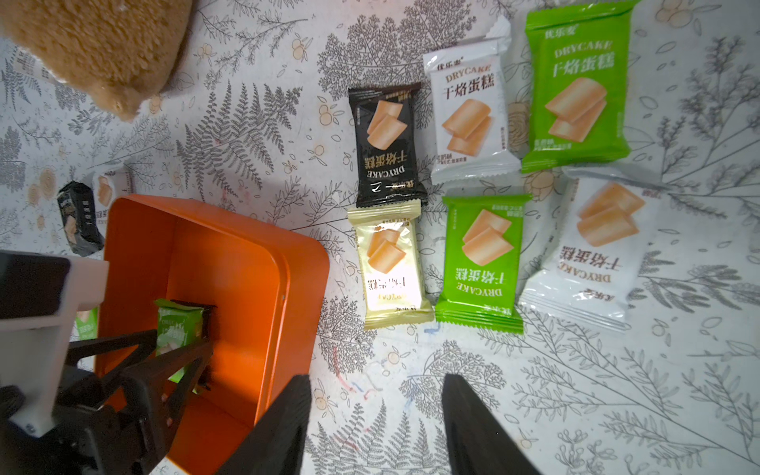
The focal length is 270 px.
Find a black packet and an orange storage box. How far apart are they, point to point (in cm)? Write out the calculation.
Black packet: pixel (389, 179), depth ≈ 18.7 cm
Orange storage box: pixel (188, 251), depth ≈ 27.3 cm
Gap in the image plane ≈ 20.8 cm
Depth gap = 27.3 - 18.7 = 8.6 cm
Distance = √(gap in the image plane² + depth gap²) = √(20.8² + 8.6²) = 22.5 cm
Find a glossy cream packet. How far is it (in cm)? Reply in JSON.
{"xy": [384, 225], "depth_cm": 18.5}
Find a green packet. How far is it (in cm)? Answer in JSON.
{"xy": [579, 35], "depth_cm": 14.7}
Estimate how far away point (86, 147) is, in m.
0.33
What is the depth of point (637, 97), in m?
0.15
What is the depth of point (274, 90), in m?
0.23
